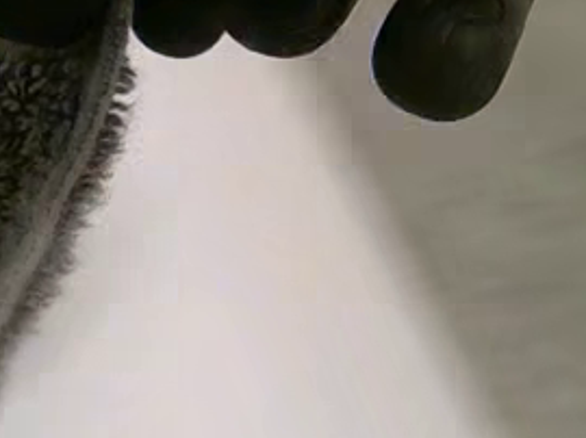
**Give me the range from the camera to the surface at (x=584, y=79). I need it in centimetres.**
59.5 cm.

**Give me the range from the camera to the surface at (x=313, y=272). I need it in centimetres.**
53.4 cm.

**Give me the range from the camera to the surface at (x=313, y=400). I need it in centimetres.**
47.5 cm.

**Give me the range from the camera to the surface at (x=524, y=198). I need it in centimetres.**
63.2 cm.

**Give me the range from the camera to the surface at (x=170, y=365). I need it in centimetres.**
38.5 cm.

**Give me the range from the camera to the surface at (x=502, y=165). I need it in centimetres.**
63.2 cm.

